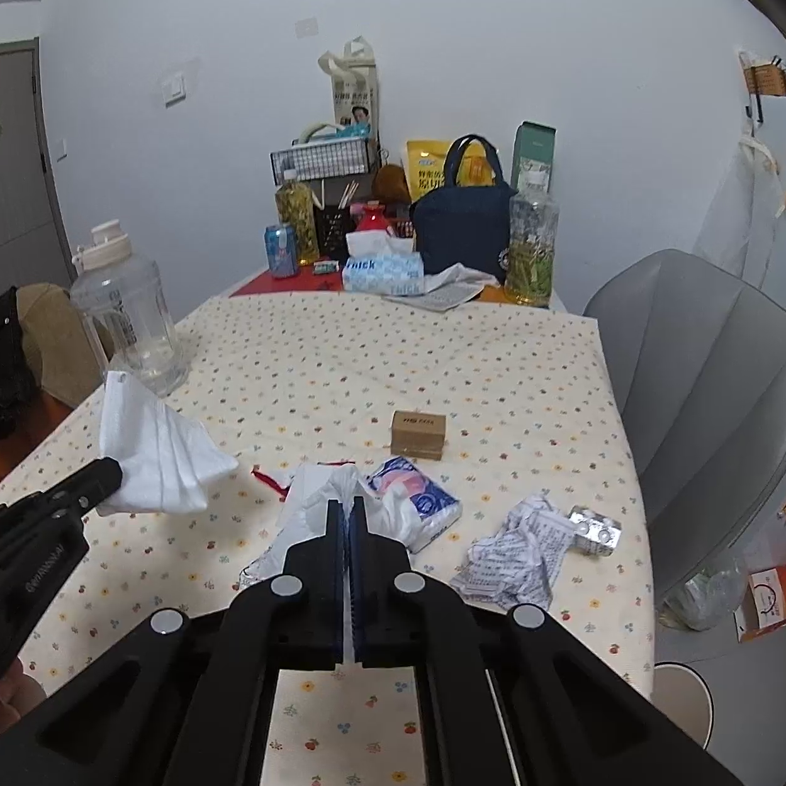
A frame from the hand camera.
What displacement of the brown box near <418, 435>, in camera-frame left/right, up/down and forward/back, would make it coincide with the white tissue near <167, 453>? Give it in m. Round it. 0.17 left, 0.00 down, 0.10 back
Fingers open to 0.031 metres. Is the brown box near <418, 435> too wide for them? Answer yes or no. yes
